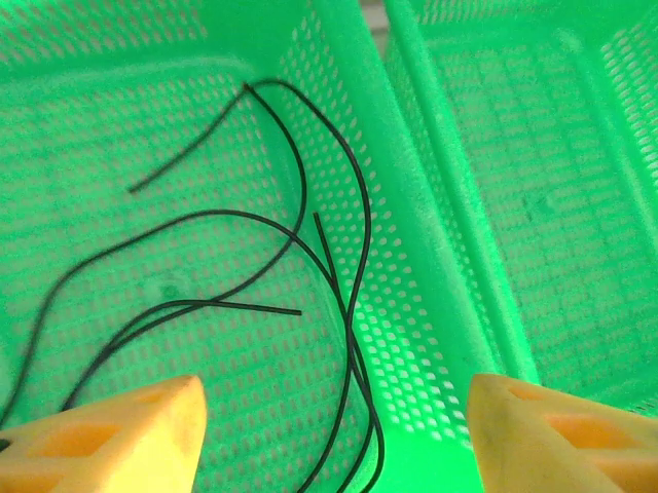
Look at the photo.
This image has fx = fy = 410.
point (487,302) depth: 7.4 inches.
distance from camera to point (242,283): 9.8 inches.
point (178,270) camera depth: 9.7 inches.
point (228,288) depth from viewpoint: 9.9 inches.
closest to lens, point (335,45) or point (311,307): Point (335,45).
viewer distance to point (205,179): 10.2 inches.
